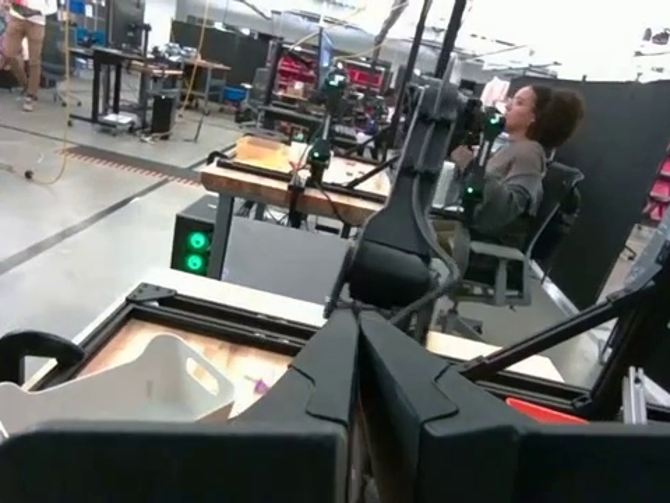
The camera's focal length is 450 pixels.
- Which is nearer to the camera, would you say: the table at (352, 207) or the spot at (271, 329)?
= spot at (271, 329)
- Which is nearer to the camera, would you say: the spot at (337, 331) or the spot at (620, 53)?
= spot at (337, 331)
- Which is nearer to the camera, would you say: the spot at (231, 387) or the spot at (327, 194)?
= spot at (231, 387)
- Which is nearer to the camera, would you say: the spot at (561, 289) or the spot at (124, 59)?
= spot at (561, 289)
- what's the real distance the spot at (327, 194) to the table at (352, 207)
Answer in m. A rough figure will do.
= 0.1
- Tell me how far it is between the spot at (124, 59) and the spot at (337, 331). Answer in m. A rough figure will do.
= 5.8
